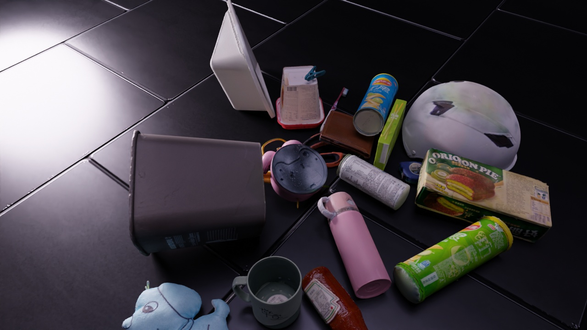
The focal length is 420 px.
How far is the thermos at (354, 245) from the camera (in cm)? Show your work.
Edge pixels: (333, 194), (377, 296)
True span across the view ≈ 20.2 cm
Apparent span = √((377 − 333)² + (296 − 194)²) = 111 px
Distance from the camera = focal length × true span ÷ apparent span = 420 × 20.2 ÷ 111 = 76.4 cm
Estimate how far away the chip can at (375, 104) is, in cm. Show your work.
Edge pixels: (388, 74), (362, 135)
True span across the view ≈ 15.8 cm
Apparent span = √((388 − 362)² + (135 − 74)²) = 66 px
Distance from the camera = focal length × true span ÷ apparent span = 420 × 15.8 ÷ 66 = 100.5 cm
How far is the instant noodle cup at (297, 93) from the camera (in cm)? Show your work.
Edge pixels: (300, 66), (300, 128)
True span across the view ≈ 15.1 cm
Apparent span = 128 − 66 = 62 px
Distance from the camera = focal length × true span ÷ apparent span = 420 × 15.1 ÷ 62 = 102.3 cm
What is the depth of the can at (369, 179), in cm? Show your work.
Edge pixels: (340, 163), (406, 199)
True span across the view ≈ 15.6 cm
Apparent span = √((406 − 340)² + (199 − 163)²) = 75 px
Distance from the camera = focal length × true span ÷ apparent span = 420 × 15.6 ÷ 75 = 87.4 cm
